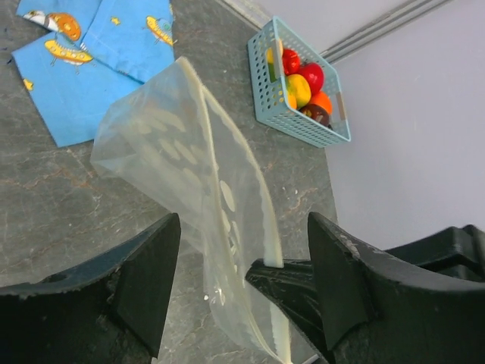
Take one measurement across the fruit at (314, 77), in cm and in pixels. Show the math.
Real size ~ 6.8 cm
Opposite edges: (305, 64), (321, 87)
Apparent size = sqrt((321 - 305)**2 + (87 - 64)**2) = 28 px
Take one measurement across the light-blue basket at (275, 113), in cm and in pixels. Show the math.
Real size ~ 26.8 cm
Opposite edges: (281, 20), (306, 142)
Apparent size = sqrt((306 - 281)**2 + (142 - 20)**2) = 125 px
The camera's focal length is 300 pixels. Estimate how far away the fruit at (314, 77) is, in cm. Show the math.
Distance from the camera = focal length * real size / apparent size = 300 * 6.8 / 28 = 72.9 cm
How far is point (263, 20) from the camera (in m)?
0.711
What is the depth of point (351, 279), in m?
0.087
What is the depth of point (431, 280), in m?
0.068
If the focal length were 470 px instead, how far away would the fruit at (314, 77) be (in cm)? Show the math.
Distance from the camera = focal length * real size / apparent size = 470 * 6.8 / 28 = 114.1 cm
